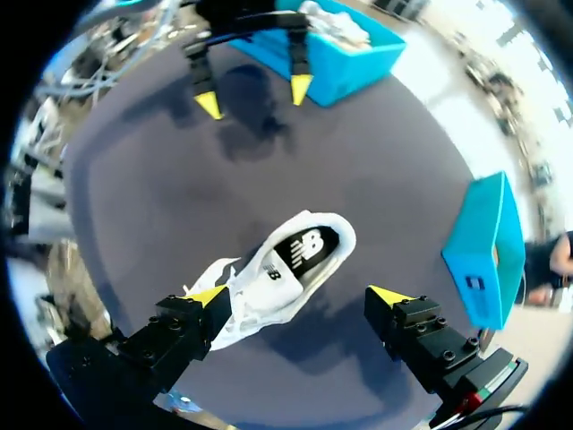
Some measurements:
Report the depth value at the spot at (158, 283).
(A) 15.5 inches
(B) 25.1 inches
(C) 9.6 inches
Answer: C
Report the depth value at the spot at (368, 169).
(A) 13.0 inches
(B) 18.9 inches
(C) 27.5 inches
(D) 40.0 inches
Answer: A
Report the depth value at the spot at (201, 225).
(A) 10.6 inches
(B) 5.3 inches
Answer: A
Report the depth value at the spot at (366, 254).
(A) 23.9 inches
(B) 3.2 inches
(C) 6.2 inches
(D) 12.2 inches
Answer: D
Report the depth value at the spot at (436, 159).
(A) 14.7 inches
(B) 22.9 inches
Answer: A
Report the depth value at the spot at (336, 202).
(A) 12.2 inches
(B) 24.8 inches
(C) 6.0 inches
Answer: A
